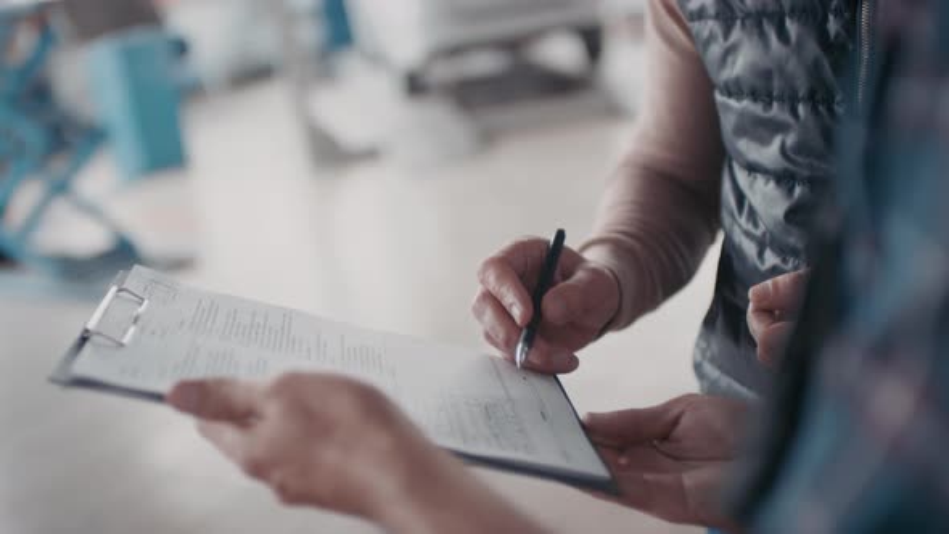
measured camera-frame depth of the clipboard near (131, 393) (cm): 72.5
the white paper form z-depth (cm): 85.5
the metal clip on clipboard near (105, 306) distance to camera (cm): 78.5
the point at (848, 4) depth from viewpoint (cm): 85.8
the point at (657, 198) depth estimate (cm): 104.9
